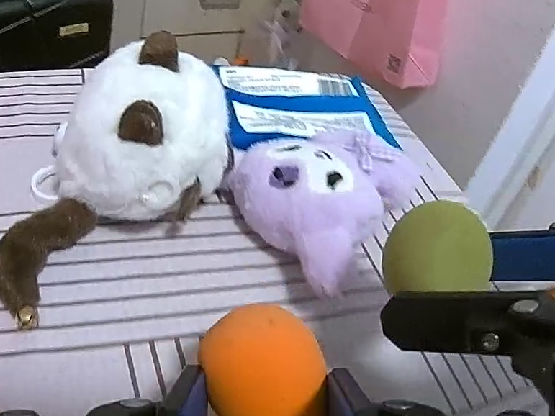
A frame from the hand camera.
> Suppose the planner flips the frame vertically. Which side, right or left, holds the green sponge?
right
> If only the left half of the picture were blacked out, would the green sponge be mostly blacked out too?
no
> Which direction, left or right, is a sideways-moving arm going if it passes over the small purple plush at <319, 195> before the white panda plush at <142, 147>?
left
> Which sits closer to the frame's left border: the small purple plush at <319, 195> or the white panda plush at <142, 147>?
the white panda plush
